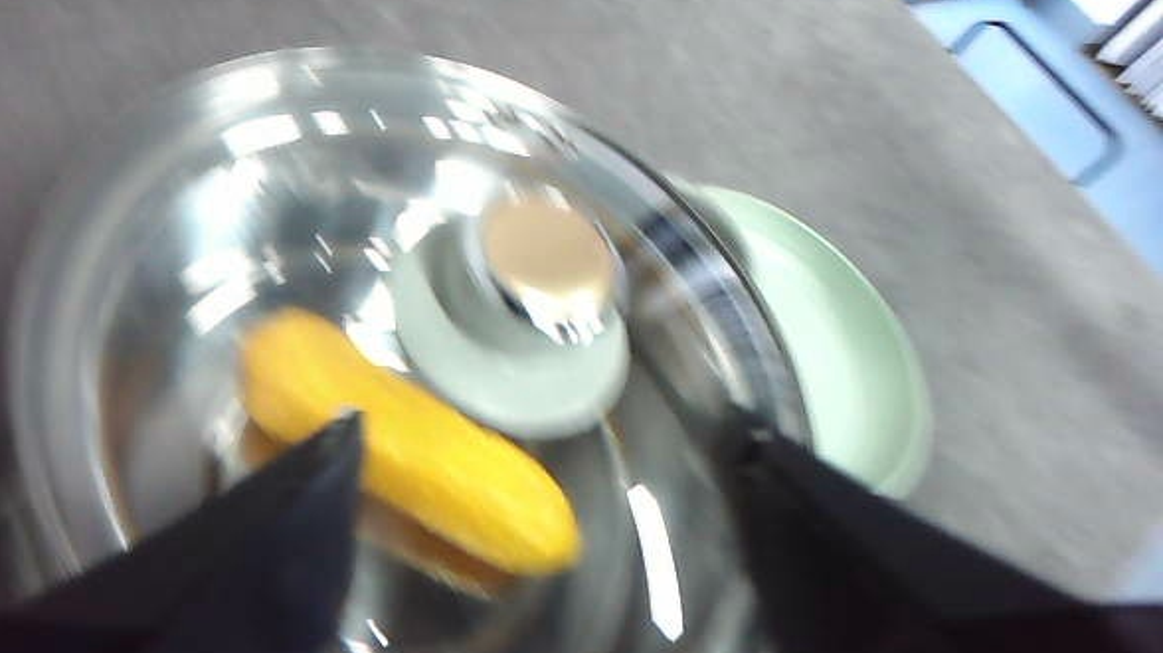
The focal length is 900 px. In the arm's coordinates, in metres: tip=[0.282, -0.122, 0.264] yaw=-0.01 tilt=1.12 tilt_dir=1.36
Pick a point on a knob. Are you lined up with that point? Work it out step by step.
Knob: pixel (540, 266)
Spot straight below the gripper: below the picture
Offset right in the picture ≈ 0.021 m
Offset up in the picture ≈ 0.091 m
Picture right, in the arm's axes = (cos(yaw), sin(yaw)) = (cos(-0.01), sin(-0.01)) = (1.000, -0.010)
Picture up, in the arm's axes = (-sin(yaw), cos(yaw)) = (0.010, 1.000)
Move = offset right · picture right + offset up · picture up = 0.021 · (1.000, -0.010) + 0.091 · (0.010, 1.000) = (0.022, 0.091) m
Goal = tip + move = (0.282, -0.122) + (0.022, 0.091) = (0.304, -0.031) m
Length of the move = √(0.022² + 0.091²) = 0.094 m
Lined up (within 0.02 m)? 0.094 ≥ 0.02, so no
